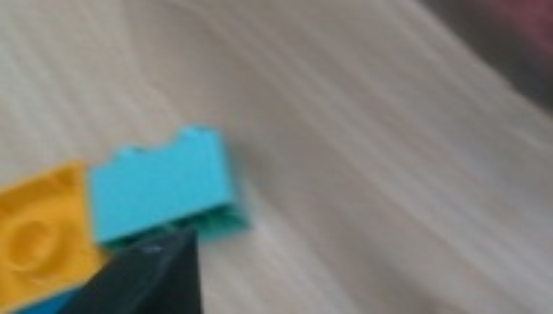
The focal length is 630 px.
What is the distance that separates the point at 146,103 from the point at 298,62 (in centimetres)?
4.1

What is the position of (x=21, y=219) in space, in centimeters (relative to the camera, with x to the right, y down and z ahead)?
(-5.8, 1.5, 15.5)

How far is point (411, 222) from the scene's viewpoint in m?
0.138

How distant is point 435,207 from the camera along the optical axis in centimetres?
13.8

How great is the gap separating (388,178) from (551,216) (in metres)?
0.037

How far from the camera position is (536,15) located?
0.455 ft

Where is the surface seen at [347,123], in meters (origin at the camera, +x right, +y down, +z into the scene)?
(0.018, -0.008, 0.156)

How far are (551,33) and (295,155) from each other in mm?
65

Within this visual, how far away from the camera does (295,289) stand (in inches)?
5.43

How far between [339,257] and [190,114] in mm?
57

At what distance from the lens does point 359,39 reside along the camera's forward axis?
0.167 meters

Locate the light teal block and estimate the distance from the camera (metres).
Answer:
[164, 184], 0.143 metres

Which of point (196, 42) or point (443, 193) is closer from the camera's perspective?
point (443, 193)

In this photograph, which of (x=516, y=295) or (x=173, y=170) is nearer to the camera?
(x=516, y=295)

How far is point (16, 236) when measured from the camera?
152 mm

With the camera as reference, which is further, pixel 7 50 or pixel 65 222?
pixel 7 50

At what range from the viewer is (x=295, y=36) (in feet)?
0.570

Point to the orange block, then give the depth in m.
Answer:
(24, 242), 0.152 m

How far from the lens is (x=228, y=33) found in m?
0.181
